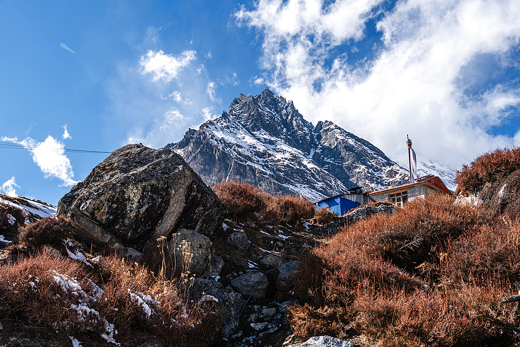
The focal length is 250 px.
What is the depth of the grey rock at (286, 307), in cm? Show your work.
Edges: (279, 311), (295, 301)
Physical size ≈ 37.1 cm
Size in the image = sqrt((295 - 279)^2 + (311 - 301)^2) = 19 px
Depth = focal length * physical size / size in the image = 250 * 37.1 / 19 = 488.2 cm
